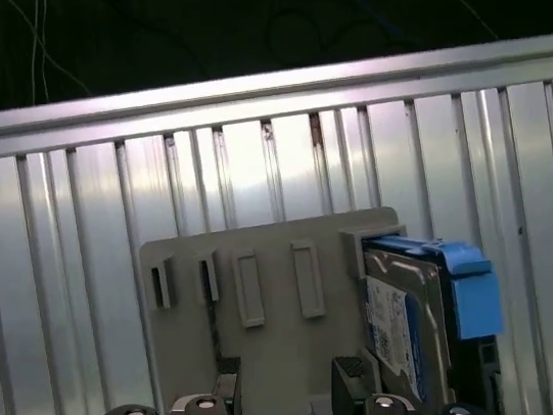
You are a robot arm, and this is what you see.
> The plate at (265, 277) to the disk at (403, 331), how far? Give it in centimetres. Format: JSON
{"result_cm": 12.1}
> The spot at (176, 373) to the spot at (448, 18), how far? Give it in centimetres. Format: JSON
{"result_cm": 124.9}
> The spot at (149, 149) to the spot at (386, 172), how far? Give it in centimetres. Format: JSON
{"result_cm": 19.4}
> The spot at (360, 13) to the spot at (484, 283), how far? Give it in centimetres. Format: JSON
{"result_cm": 117.0}
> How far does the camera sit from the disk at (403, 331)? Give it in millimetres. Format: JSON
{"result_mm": 230}
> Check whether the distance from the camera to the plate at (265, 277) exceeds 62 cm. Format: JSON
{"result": false}
